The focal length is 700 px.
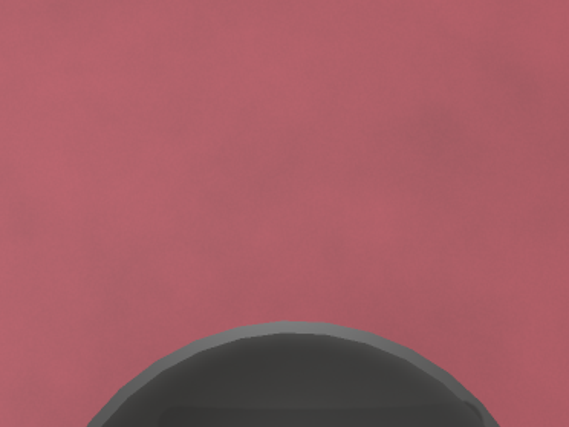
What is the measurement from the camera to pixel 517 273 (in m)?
0.213

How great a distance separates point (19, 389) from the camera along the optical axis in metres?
0.211

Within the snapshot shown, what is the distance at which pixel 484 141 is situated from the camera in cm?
21.7

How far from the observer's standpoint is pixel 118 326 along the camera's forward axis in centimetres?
21.2

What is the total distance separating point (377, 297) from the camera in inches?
8.36

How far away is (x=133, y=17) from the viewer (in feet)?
0.732

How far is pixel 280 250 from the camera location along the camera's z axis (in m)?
0.214

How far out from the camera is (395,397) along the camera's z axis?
19.3cm
